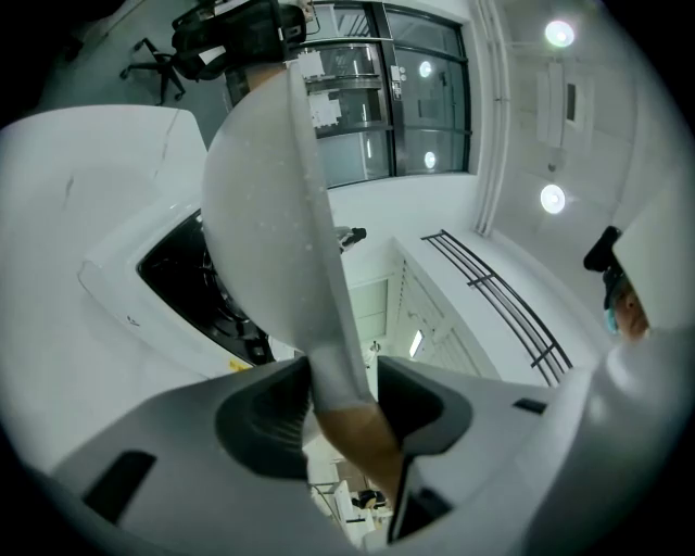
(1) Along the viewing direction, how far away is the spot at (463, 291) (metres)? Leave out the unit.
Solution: 2.053
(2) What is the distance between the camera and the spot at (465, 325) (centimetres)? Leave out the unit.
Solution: 171.5
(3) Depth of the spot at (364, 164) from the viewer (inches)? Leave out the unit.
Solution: 101.2
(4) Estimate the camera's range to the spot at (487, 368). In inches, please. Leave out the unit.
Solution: 54.9
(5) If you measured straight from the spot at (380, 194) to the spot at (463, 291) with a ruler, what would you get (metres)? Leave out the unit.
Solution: 2.086
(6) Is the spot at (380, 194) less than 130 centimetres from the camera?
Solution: nope
